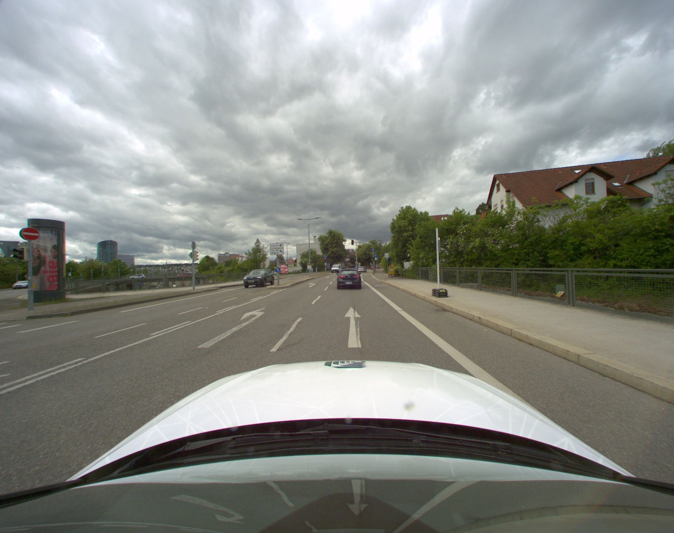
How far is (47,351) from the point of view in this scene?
5127 mm

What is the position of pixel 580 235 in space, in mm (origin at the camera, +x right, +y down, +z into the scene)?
(14742, -1817, 15584)

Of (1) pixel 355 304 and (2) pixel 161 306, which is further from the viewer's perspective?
(2) pixel 161 306

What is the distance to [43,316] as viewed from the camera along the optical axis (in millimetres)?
10078

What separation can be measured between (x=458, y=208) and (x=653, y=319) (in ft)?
56.6

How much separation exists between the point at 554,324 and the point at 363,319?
14.7 feet

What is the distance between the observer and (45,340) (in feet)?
20.5

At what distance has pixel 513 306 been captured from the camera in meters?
7.83

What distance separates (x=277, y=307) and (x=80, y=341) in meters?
5.32

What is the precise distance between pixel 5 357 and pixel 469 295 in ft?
43.9

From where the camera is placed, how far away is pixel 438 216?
53065 mm

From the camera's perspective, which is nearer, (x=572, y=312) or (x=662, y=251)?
(x=572, y=312)

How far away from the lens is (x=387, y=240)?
2559 inches

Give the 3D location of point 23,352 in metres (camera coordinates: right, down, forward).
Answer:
(-6.57, 1.77, 5.20)

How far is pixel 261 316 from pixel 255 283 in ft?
50.9

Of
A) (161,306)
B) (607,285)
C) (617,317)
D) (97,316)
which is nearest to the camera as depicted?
(617,317)

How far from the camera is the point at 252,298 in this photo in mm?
13462

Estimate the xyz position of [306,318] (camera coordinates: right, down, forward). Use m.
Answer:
(-1.07, 1.60, 7.60)

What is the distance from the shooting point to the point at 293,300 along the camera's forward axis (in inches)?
475

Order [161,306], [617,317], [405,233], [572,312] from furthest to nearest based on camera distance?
1. [405,233]
2. [161,306]
3. [572,312]
4. [617,317]

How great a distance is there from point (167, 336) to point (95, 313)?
855 cm

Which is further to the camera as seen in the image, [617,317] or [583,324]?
[617,317]

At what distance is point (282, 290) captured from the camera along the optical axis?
17975mm
